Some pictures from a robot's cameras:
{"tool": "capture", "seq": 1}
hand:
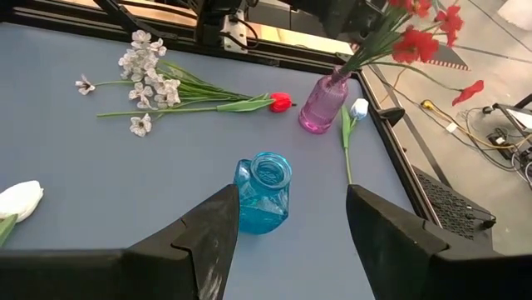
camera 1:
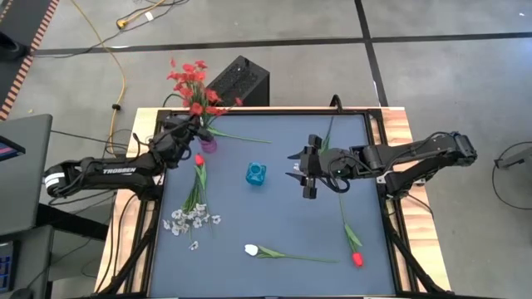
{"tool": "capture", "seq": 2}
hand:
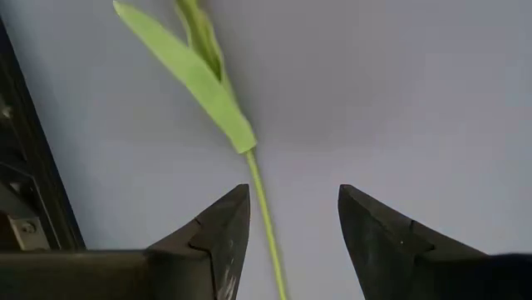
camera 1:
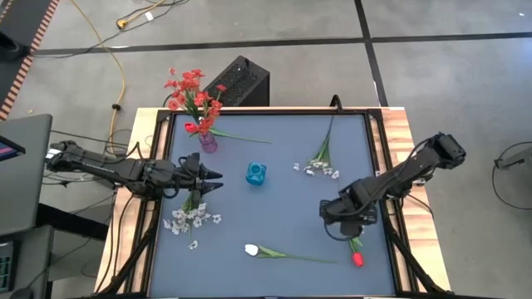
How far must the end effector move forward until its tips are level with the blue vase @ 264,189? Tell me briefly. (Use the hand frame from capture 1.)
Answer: Around 157mm forward.
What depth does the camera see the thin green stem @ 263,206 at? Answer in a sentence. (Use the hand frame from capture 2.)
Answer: The thin green stem @ 263,206 sits about 188mm away.
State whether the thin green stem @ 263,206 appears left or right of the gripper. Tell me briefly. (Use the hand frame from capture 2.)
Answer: Left.
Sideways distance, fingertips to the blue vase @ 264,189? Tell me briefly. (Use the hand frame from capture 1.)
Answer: Roughly 16mm to the left.
